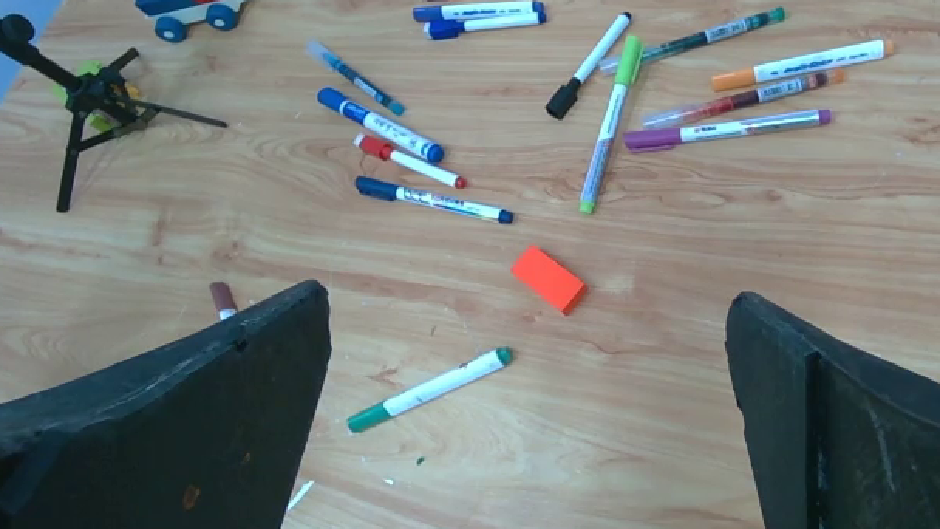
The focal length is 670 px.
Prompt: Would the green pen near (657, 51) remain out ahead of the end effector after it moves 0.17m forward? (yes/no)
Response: yes

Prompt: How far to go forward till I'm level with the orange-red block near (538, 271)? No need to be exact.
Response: 0.18m

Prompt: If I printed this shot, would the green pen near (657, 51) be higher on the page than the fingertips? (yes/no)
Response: yes

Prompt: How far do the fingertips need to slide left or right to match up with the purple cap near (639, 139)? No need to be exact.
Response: 0.07m right

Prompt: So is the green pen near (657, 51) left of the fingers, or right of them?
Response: right

